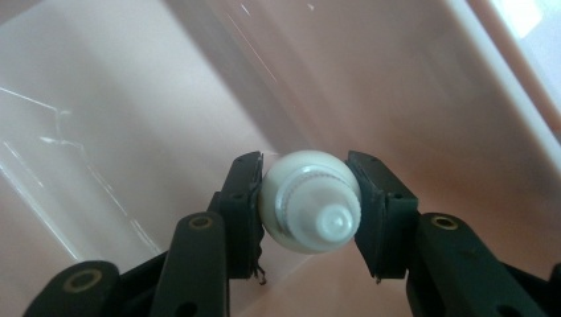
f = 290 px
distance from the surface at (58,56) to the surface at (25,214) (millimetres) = 87
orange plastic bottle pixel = No orange plastic bottle in view
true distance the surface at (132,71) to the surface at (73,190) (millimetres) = 73
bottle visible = Yes
